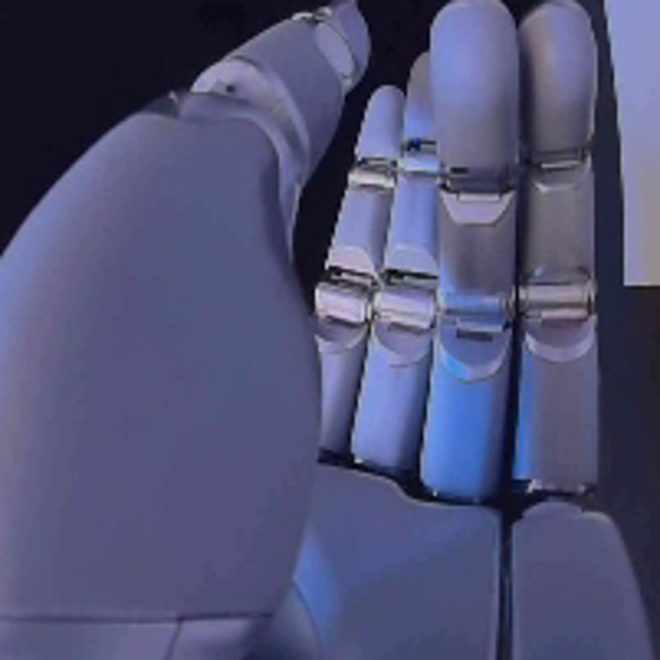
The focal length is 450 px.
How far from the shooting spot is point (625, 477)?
0.238 meters

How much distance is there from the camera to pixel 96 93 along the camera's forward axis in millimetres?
615

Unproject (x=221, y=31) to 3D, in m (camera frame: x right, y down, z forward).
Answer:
(-0.162, -0.364, 0.597)

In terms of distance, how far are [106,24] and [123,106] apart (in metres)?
0.137

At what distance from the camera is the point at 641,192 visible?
0.219 meters

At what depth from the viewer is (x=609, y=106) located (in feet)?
0.803

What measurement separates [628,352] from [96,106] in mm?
737

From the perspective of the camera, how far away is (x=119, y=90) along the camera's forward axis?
0.612 meters

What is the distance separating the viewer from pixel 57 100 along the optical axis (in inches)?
24.39

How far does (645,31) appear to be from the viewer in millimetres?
193

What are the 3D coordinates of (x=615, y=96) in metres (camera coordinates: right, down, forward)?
(0.185, -0.106, 0.236)

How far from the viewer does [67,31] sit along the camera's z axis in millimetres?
611

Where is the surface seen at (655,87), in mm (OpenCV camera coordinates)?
(183, -93, 194)

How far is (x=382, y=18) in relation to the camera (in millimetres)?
583
